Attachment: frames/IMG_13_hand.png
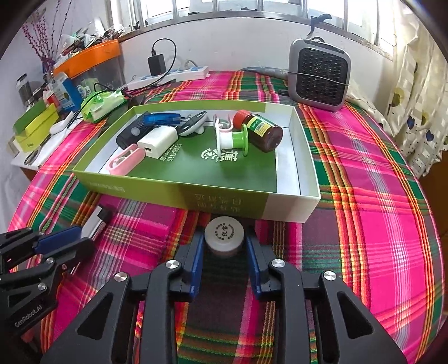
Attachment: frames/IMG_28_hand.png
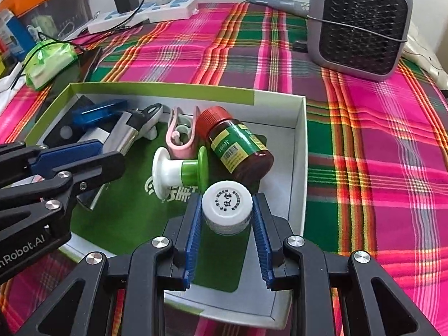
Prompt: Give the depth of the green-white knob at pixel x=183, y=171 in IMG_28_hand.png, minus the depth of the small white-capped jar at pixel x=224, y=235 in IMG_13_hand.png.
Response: 20 mm

